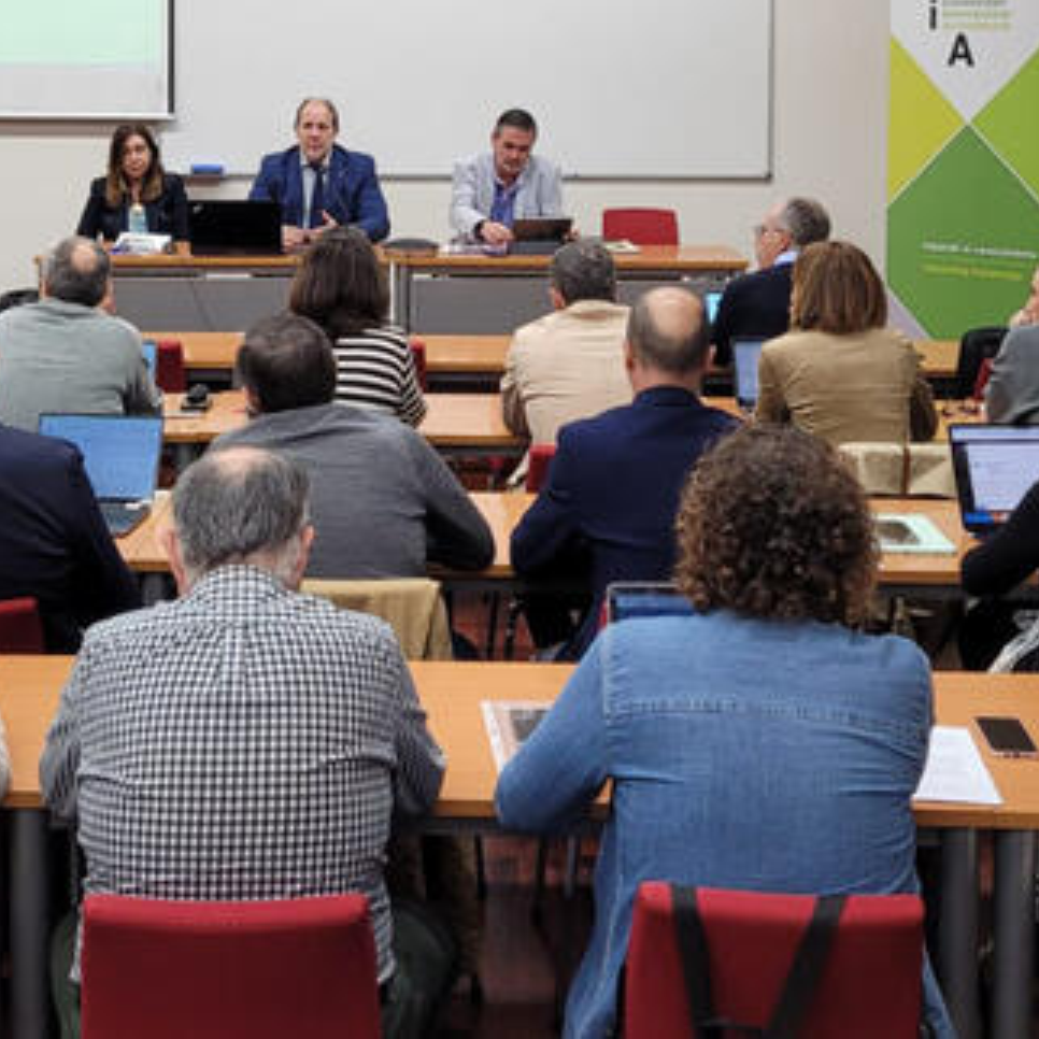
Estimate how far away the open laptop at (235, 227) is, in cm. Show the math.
Edge pixels: (188, 227), (282, 227)
Physical size ≈ 36.6 cm
Size in pixels = 282 − 188 = 94 px
Focal length ≈ 2160 px
Distance = focal length × physical size / size in pixels = 2160 × 36.6 / 94 = 841.0 cm
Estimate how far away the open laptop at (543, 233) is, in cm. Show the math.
Edge pixels: (512, 236), (574, 235)
Physical size ≈ 25.2 cm
Size in pixels = √((574 − 512)² + (236 − 235)²) = 62 px
Distance = focal length × physical size / size in pixels = 2160 × 25.2 / 62 = 877.9 cm
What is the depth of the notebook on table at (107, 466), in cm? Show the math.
Edge pixels: (38, 430), (163, 430)
Physical size ≈ 28.4 cm
Size in pixels = 163 − 38 = 125 px
Distance = focal length × physical size / size in pixels = 2160 × 28.4 / 125 = 490.8 cm
